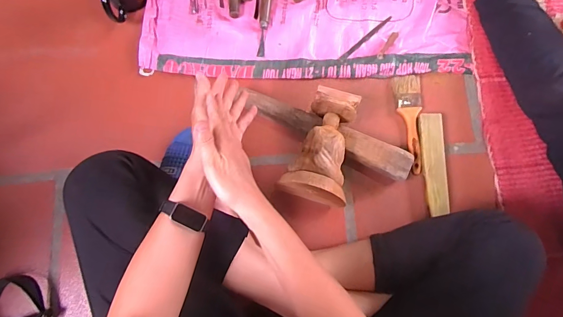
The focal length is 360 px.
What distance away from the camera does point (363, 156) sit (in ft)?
2.04

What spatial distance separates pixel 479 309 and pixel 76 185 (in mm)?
551

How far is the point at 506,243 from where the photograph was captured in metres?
0.46

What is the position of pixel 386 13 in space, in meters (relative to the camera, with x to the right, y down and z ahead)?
(0.206, -0.283, 0.702)

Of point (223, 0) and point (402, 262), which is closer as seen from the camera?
point (402, 262)

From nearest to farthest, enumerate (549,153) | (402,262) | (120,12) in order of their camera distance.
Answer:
(402,262), (549,153), (120,12)

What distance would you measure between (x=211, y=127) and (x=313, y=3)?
402 mm

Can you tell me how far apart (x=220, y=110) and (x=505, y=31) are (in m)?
0.54

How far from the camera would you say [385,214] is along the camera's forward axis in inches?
24.75

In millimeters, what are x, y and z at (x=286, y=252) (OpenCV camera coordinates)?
(6, 111, 422)

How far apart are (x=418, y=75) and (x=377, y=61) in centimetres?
8.3

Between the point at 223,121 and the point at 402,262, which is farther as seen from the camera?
the point at 402,262

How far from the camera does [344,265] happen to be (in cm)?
53.6

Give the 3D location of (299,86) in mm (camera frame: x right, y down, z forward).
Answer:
(34, -136, 674)

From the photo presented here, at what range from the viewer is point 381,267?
541mm

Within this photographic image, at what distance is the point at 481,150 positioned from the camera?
650 millimetres

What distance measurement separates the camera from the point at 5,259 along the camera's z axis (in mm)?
620

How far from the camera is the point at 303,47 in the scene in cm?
69.1

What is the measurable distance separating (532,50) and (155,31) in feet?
2.22

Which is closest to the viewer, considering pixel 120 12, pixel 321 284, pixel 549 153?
pixel 321 284

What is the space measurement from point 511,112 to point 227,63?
1.747 feet

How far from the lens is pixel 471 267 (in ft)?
1.56

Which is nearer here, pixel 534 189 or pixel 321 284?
pixel 321 284
